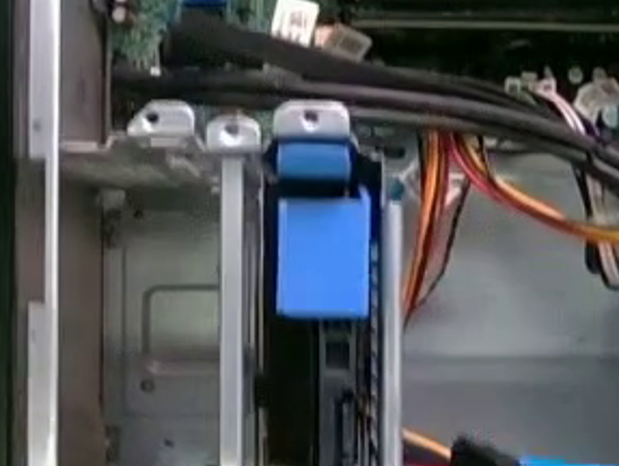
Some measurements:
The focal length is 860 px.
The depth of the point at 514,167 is 35.1 centimetres.
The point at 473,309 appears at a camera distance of 35.1 centimetres.
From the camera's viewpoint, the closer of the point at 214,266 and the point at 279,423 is the point at 279,423.
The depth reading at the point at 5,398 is 17.6 centimetres.
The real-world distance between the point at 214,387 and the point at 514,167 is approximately 15.2 centimetres.
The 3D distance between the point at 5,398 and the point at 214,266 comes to 17.4 centimetres.
